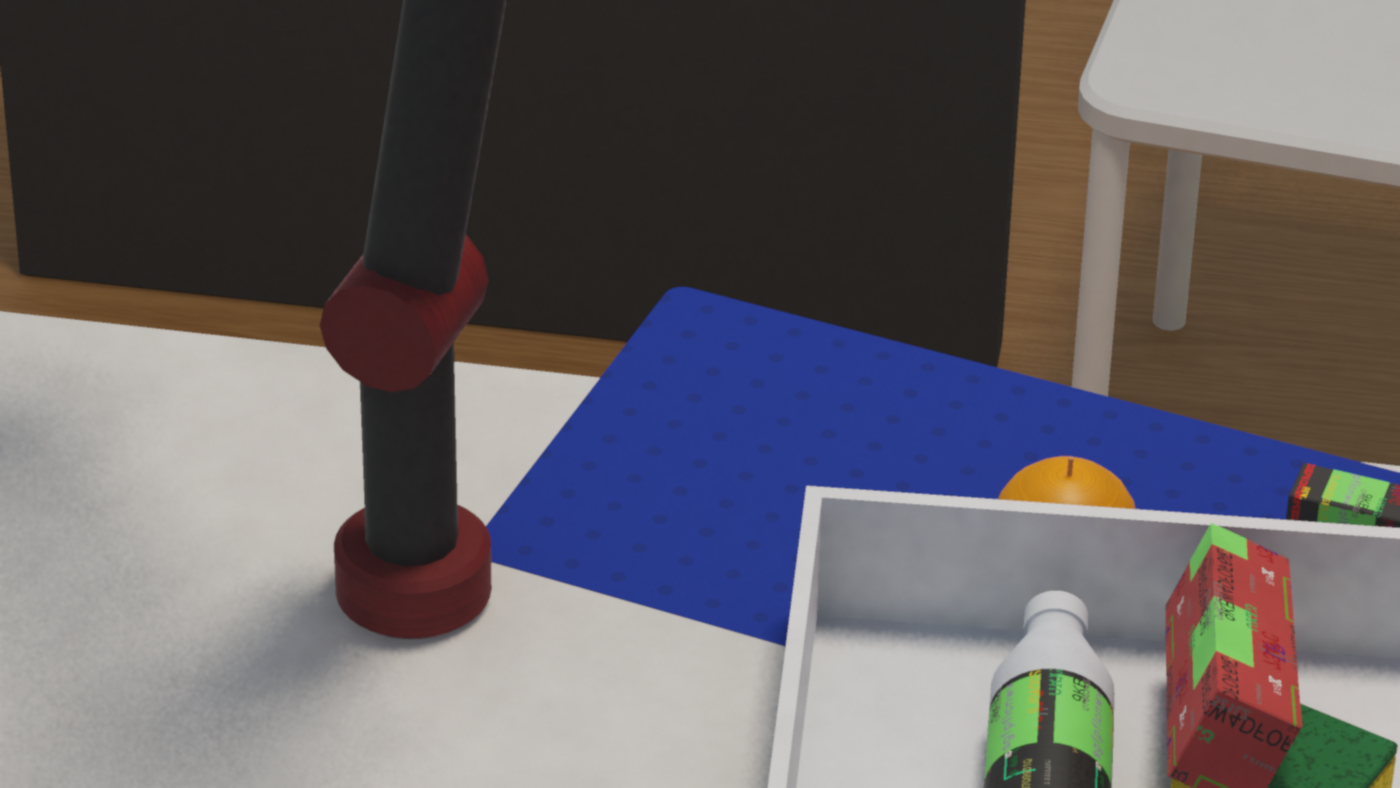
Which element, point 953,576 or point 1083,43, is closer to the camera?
point 953,576

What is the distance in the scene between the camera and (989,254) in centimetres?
358.8

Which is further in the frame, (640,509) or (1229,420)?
(1229,420)

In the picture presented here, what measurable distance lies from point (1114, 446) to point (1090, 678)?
0.840ft

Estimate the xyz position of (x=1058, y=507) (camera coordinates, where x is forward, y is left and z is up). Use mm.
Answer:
(2041, -168, -53)

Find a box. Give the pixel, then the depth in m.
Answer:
[1231,665], 1.881 m

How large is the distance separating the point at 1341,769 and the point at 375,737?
0.443 meters

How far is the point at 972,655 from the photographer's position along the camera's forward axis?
2065 mm

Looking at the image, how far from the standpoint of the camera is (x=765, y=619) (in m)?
2.090

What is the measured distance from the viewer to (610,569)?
211.9 cm

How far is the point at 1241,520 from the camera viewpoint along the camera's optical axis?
2.035m

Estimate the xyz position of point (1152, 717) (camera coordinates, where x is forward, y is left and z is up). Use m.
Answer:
(2.031, -0.211, -0.151)

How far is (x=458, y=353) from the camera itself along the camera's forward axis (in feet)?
12.101

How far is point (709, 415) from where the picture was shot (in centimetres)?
222.1

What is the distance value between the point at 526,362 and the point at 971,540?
165.4 centimetres

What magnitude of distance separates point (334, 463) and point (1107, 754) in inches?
17.87

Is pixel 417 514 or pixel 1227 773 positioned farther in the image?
pixel 417 514

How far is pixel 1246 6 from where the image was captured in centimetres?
327.7
